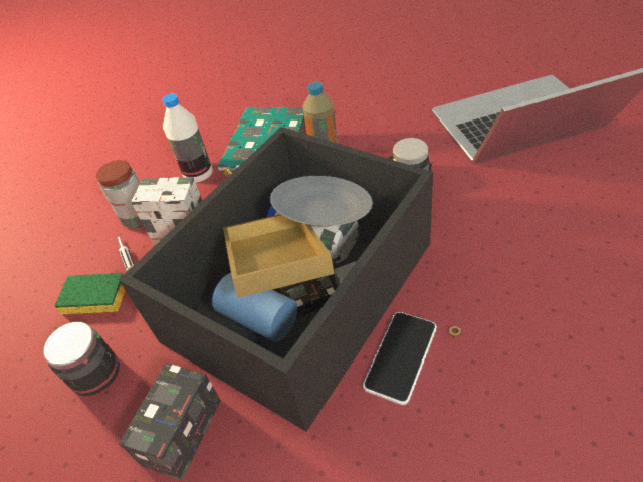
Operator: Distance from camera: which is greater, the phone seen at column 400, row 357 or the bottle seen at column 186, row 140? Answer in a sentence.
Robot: The bottle is further away.
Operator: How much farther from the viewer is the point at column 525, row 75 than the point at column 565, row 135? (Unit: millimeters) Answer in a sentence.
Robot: The point at column 525, row 75 sits 186 mm further back.
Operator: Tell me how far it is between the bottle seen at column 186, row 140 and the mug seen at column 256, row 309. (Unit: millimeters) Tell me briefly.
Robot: ~466 mm
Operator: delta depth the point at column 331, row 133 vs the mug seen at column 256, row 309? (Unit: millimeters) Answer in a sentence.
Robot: I'd say 367 mm.
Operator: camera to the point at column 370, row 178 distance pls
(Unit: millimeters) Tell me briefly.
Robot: 904 mm from the camera.
